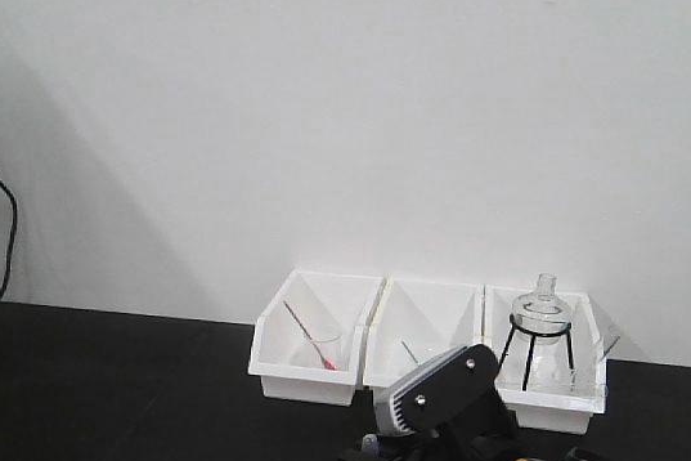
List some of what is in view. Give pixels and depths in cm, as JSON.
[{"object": "red stirring rod", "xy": [327, 365], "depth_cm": 99.4}, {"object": "black power cable", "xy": [12, 236], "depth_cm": 113.9}, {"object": "glass flask", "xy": [541, 316], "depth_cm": 84.7}, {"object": "black wire tripod stand", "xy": [566, 330], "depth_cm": 95.3}]
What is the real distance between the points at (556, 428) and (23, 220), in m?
0.962
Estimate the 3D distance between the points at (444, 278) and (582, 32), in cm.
39.9
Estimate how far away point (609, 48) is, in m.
0.846
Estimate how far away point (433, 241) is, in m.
0.998
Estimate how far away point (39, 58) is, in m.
1.003
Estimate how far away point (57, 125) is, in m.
1.048
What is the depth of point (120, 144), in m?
1.042
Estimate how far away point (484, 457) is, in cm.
36.9
